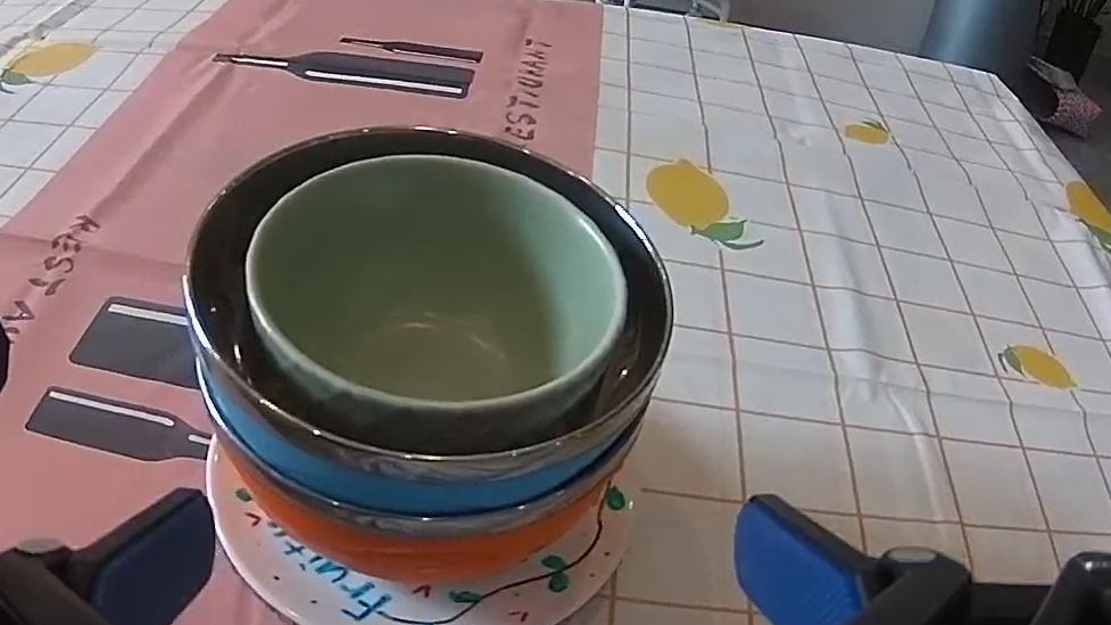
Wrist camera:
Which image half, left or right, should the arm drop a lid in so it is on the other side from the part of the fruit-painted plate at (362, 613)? Right
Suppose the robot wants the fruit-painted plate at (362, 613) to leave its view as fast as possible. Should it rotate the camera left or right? Right
